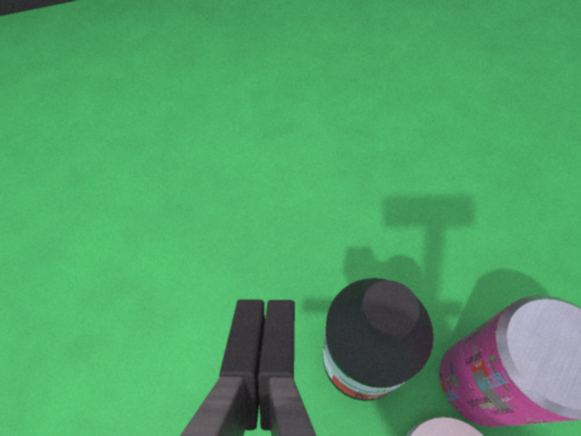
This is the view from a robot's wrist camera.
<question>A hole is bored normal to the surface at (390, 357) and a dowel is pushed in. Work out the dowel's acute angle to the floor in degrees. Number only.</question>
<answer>36</answer>
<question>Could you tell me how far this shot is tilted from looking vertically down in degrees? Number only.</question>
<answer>31</answer>
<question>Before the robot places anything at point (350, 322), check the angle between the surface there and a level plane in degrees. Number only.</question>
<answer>54</answer>
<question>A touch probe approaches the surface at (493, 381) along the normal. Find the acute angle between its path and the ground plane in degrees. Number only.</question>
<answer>0</answer>
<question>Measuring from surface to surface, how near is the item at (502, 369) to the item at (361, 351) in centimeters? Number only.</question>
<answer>2.9</answer>
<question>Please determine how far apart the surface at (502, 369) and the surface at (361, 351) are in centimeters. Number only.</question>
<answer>7.7</answer>
